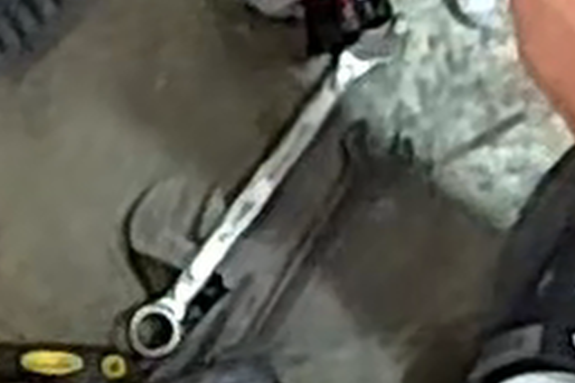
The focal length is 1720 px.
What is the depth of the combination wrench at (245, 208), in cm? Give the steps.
Edges: (382, 40), (134, 353)
True span across the view ~ 20.2 cm
Apparent span = sqrt((382 - 134)**2 + (353 - 40)**2) = 399 px
Depth = focal length * true span / apparent span = 1720 * 20.2 / 399 = 87.1 cm
